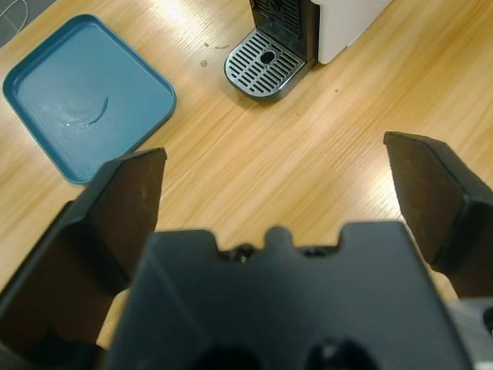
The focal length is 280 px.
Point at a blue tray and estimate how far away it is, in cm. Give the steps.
Location: (89, 98)
Edge pixels: (36, 140), (136, 54)
Span in pixels = √((136 − 36)² + (140 − 54)²) = 132 px
True span ≈ 17.2 cm
Depth = focal length × true span / span in pixels = 280 × 17.2 / 132 = 36.5 cm
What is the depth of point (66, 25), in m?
0.409
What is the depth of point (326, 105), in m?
0.342
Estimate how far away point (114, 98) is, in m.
0.376
